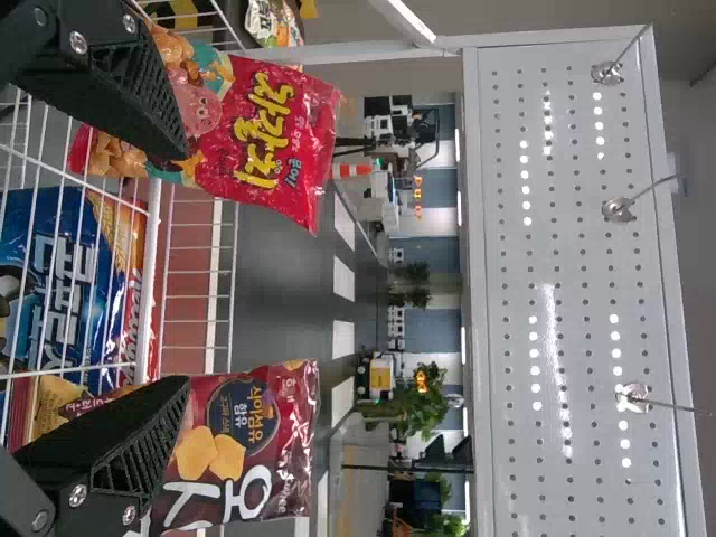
The surface at (x=26, y=256) farther than the surface at (x=158, y=401) by?
Answer: 24.9 cm
How far from the camera would you say the surface at (x=28, y=435) is?
Answer: 32.8 cm
distance from camera to the surface at (x=154, y=397)?
Answer: 13.7 cm
Depth reading at the surface at (x=616, y=432)?
Answer: 39.2 cm
What's the depth to the surface at (x=527, y=482)?
Answer: 39.3 cm
What's the distance between the surface at (x=154, y=397) and the surface at (x=28, y=435)?
Answer: 28.0 cm
